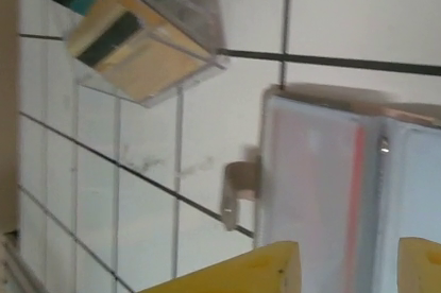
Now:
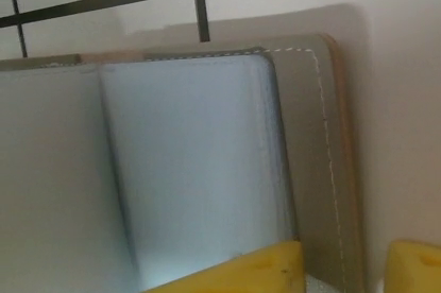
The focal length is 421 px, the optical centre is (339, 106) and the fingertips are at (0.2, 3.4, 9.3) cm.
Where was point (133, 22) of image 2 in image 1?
[402, 88]
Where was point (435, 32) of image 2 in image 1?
out of view
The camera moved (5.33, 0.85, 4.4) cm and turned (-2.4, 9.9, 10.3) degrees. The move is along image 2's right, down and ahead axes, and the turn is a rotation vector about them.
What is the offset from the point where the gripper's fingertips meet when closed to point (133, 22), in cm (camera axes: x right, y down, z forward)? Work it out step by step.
Match in image 1: (402, 88)
Lens distortion: small
Corrected for the turn = (402, 88) rotated by (2.4, -9.9, -10.3) degrees = (323, 66)
Disparity in x = 323 - 133 = 190 px
Pixels from centre = 323 - 339 = -16 px
Depth = (focal length * move right - pixels from centre * move ahead) / disparity = (421 * 5.33 - (-16) * 4.4) / 190 = (2243.93 - (-70.4)) / 190 = 2314.33 / 190 = 12.2 cm
Right of the camera = (x - centre x) * depth / focal length = (133 - 339) * 12.2 / 421 = -6.0 cm
Down from the camera = (y - centre y) * depth / focal length = (22 - 106) * 12.2 / 421 = -2.4 cm
From the fingertips = (right, down, depth) - fingertips = (-6.0, -2.4, 12.2) - (0.2, 3.4, 9.3) = (-6.2, -5.8, 2.9) cm
Would the fingertips close on that exact spot? no
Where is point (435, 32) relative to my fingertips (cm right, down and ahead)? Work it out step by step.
Match in image 1: out of view, so can't triangulate
Depth by eye ~ 7.8 cm
Right of the camera = (x - centre x) * depth / focal length = (435 - 339) * 7.8 / 421 = 1.8 cm
Down from the camera = (y - centre y) * depth / focal length = (32 - 106) * 7.8 / 421 = -1.4 cm
From the fingertips = (right, down, depth) - fingertips = (1.8, -1.4, 7.8) - (0.2, 3.4, 9.3) = (1.6, -4.8, -1.5) cm
Would the fingertips close on that exact spot? no
